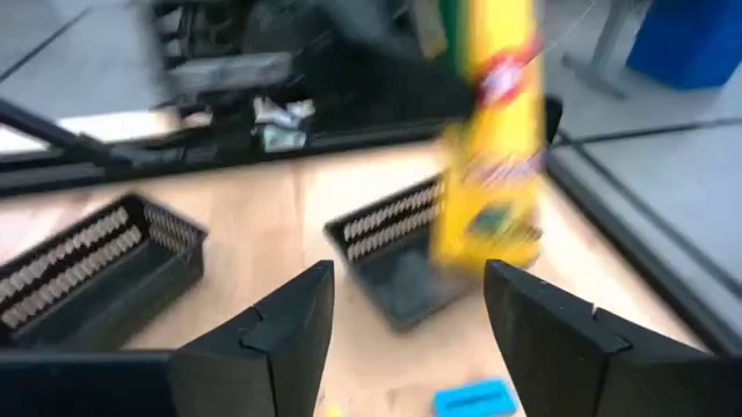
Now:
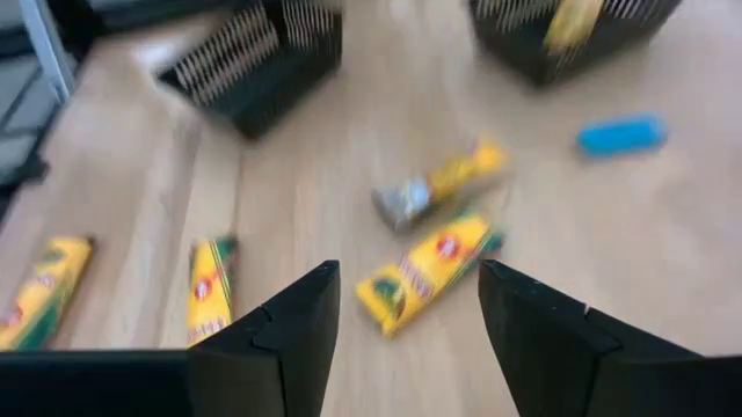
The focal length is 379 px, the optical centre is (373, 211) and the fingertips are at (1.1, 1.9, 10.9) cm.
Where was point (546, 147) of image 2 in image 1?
[401, 406]
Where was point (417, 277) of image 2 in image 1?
out of view
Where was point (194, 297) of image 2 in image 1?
out of view
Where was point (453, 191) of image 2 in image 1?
out of view
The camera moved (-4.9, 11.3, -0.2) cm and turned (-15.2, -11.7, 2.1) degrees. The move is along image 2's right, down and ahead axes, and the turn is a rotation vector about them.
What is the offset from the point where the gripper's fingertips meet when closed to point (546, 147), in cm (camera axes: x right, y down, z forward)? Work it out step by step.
Same point in image 1: (401, 406)
Lens distortion: small
With the camera's turn undone = (401, 406) rotated by (15.2, 11.7, -2.1) degrees = (480, 294)
Shift in y = 294 - 147 = 147 px
Pixels from centre = 294 - 211 = 83 px
Depth = (focal length * move down - pixels from centre * move ahead) / shift = (379 * 11.3 - 83 * (-0.2)) / 147 = (4282.7 - (-16.6)) / 147 = 4299.3 / 147 = 29.2 cm
Right of the camera = (x - centre x) * depth / focal length = (546 - 373) * 29.2 / 379 = 13.3 cm
Down from the camera = (y - centre y) * depth / focal length = (147 - 211) * 29.2 / 379 = -4.9 cm
From the fingertips = (right, down, depth) - fingertips = (13.3, -4.9, 29.2) - (1.1, 1.9, 10.9) = (12.2, -6.8, 18.3) cm
Would closing now pinch that exact spot? no
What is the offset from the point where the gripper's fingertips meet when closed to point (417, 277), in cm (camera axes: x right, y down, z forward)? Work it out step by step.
Same point in image 1: out of view, so can't triangulate
Depth: about 22.3 cm
Right of the camera = (x - centre x) * depth / focal length = (417 - 373) * 22.3 / 379 = 2.6 cm
Down from the camera = (y - centre y) * depth / focal length = (277 - 211) * 22.3 / 379 = 3.9 cm
From the fingertips = (right, down, depth) - fingertips = (2.6, 3.9, 22.3) - (1.1, 1.9, 10.9) = (1.5, 2.0, 11.4) cm
Would closing now pinch that exact spot? no
